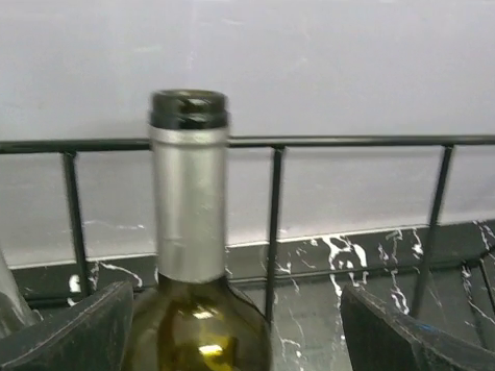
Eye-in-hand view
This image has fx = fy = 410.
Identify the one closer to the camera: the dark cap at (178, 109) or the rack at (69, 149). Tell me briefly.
The dark cap, it seems.

